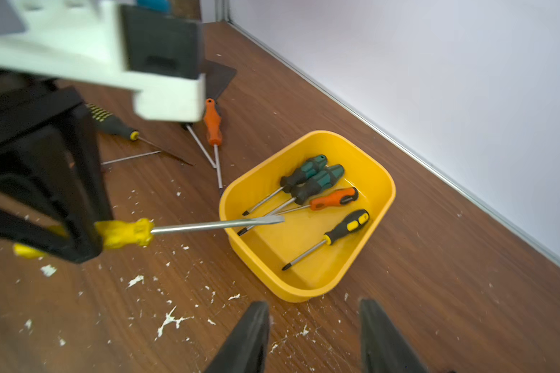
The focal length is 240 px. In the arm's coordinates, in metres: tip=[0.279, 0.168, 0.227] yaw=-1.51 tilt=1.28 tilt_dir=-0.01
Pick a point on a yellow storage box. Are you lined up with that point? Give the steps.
Yellow storage box: at (306, 292)
Where the gripper would land if lowered straight down: below the image
Offset right in the image ≈ 0.031 m
Offset up in the image ≈ 0.069 m
Image right, in the arm's axes = (cos(yaw), sin(yaw)) = (cos(-1.51), sin(-1.51)) = (0.061, -0.998)
Image up, in the arm's axes = (-sin(yaw), cos(yaw)) = (0.998, 0.061)
Move = offset right × image right + offset up × image up = 0.031 × (0.061, -0.998) + 0.069 × (0.998, 0.061) = (0.071, -0.027) m
New position = tip + move = (0.279, 0.168) + (0.071, -0.027) = (0.350, 0.141) m
Distance to move = √(0.071² + (-0.027)²) = 0.076 m
Lined up (within 0.02 m)? 0.076 ≥ 0.02, so no
